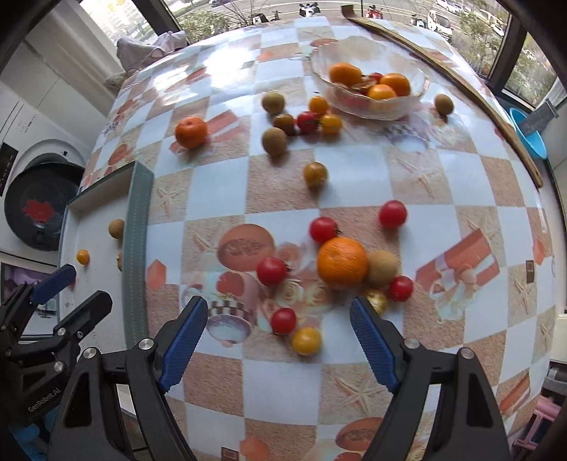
distant one of the big orange, the tablecloth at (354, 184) = The tablecloth.
the bowl at (368, 103)–the tablecloth distance = 7.7 centimeters.
the cherry tomato - width = 2.3 centimeters.
camera range to the bowl = 15.0 centimeters.
Distance (the cherry tomato at (270, 271), the big orange at (341, 262)) = 5.2 centimeters.
